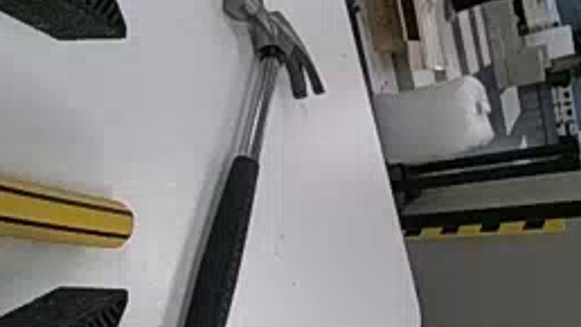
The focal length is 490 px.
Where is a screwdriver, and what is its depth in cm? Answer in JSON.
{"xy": [10, 208], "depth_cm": 16.8}
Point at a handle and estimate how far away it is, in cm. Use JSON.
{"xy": [208, 314], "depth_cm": 24.9}
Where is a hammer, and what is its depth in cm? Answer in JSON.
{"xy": [278, 43], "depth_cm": 33.1}
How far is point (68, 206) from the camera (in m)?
0.186
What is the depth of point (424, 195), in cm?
263.8
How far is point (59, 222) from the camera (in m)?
0.182
